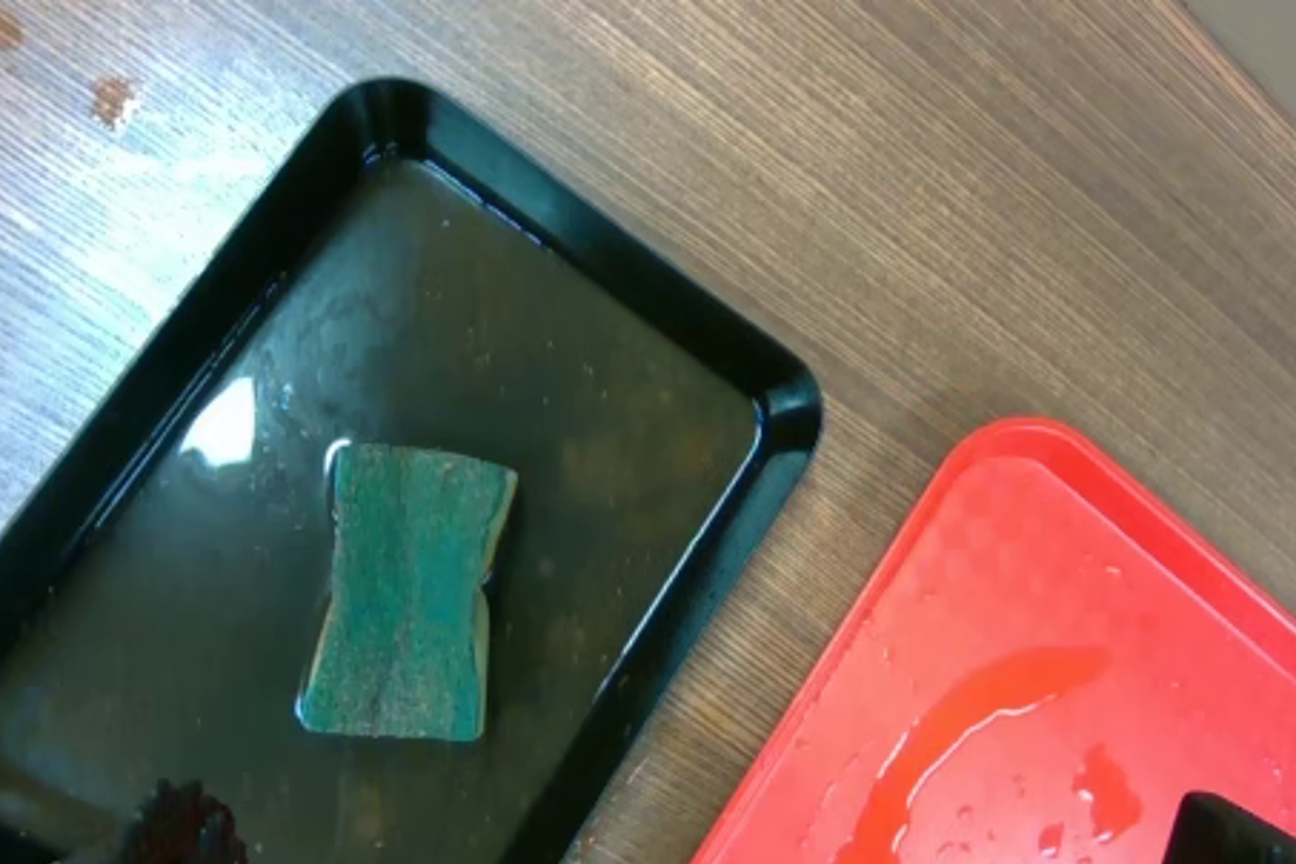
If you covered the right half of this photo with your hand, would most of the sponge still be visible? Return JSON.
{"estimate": "yes"}
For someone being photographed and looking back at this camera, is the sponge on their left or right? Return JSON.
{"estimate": "right"}
